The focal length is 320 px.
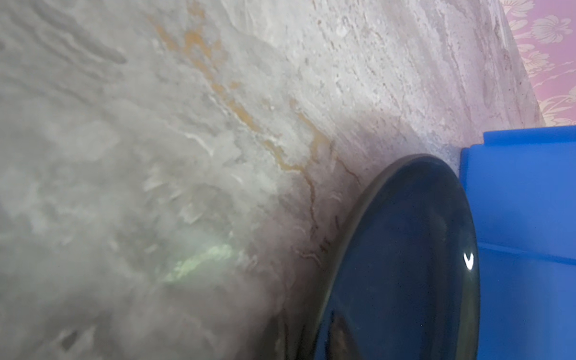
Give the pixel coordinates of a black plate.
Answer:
(399, 286)

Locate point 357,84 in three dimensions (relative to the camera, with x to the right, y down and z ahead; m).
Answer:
(0.029, -0.037, 0.127)

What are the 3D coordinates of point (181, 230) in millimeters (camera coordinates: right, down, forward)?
(-25, 11, 81)

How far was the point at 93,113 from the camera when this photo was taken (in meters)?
0.066

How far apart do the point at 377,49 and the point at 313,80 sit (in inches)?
1.82

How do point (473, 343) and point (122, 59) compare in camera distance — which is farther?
point (473, 343)

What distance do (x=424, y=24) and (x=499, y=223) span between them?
0.381 feet

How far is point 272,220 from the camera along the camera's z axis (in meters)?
0.100

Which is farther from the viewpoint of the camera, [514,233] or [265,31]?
[514,233]

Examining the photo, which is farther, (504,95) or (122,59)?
(504,95)

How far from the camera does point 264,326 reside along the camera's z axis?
0.101 meters

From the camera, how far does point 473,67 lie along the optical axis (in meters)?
0.225

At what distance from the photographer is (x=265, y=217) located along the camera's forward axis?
0.098 metres

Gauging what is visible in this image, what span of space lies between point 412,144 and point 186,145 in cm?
12.1

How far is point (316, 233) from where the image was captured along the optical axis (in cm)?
11.5

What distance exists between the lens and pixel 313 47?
108 millimetres

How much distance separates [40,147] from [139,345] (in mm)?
44

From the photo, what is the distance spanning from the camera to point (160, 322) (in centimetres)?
7.9
